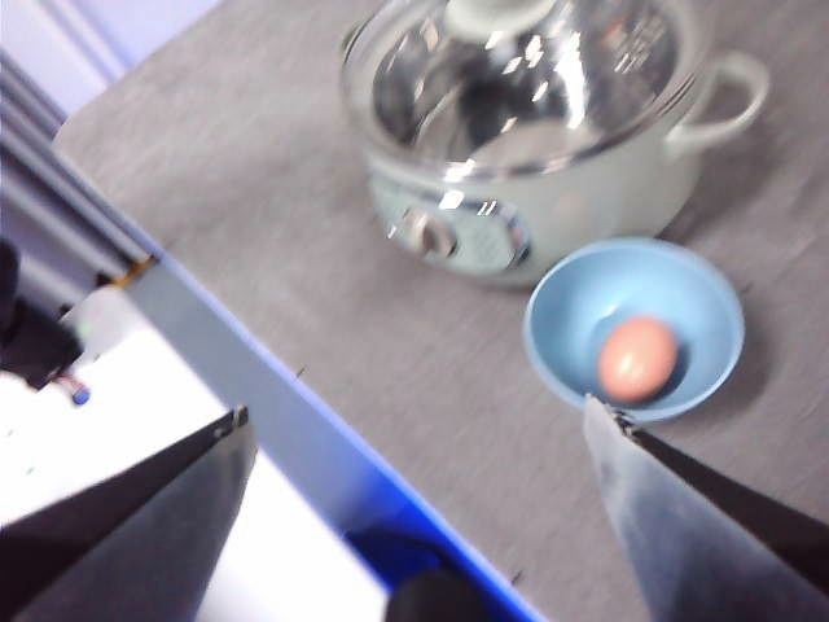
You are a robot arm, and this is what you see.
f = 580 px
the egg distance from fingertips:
25.3cm
